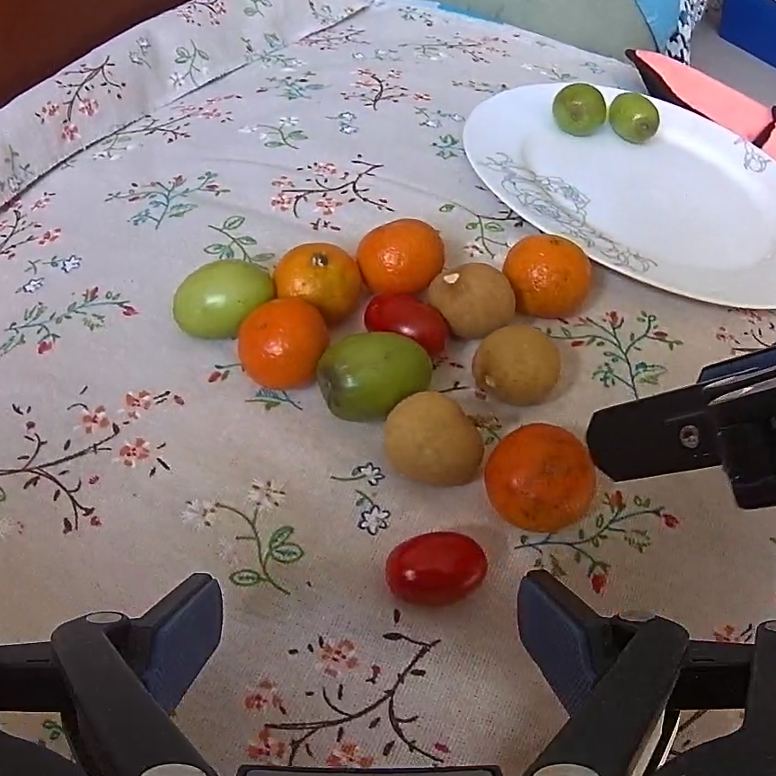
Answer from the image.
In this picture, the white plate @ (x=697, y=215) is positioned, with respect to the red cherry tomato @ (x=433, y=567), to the right.
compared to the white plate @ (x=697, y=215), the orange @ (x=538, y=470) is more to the left in this shot.
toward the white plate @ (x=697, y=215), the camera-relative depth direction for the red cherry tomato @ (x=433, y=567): farther
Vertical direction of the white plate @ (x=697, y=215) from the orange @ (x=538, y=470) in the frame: up
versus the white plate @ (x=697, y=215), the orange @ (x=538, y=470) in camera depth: closer
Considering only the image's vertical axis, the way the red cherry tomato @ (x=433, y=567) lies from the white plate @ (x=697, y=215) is down.
